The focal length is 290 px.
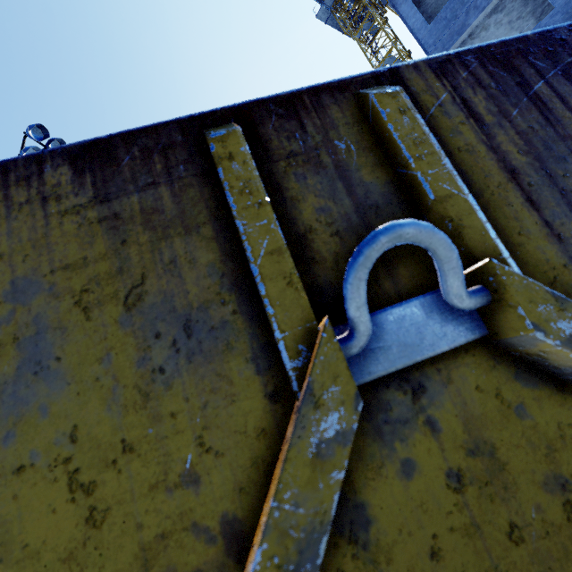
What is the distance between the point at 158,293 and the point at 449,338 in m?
0.47

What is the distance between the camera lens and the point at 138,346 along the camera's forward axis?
0.44 meters

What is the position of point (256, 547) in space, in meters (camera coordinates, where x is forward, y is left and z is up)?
(0.32, 0.03, -0.29)

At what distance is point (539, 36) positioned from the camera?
2.27ft

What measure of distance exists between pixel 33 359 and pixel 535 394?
768 millimetres

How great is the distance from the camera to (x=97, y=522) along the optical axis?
37 cm

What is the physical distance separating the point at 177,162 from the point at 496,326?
62cm

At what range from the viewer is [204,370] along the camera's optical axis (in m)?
0.44

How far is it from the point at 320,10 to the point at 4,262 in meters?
42.0

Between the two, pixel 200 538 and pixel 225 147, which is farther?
pixel 225 147

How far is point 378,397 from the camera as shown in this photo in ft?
1.41

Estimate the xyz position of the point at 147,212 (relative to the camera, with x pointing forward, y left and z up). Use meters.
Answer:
(0.52, 0.25, 0.13)

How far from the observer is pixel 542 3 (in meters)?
12.8

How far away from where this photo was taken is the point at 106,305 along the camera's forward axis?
46cm

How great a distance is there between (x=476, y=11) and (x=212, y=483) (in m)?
18.2

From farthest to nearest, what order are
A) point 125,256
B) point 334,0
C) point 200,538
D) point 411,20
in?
point 334,0 → point 411,20 → point 125,256 → point 200,538

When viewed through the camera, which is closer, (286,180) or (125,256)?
(125,256)

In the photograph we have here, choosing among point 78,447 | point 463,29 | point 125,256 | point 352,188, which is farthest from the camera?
point 463,29

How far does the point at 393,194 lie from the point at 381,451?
0.44 m

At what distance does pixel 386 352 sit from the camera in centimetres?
44

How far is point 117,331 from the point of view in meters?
0.45

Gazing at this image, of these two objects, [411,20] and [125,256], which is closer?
[125,256]

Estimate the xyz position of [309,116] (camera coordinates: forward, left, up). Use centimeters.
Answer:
(60, -5, 35)
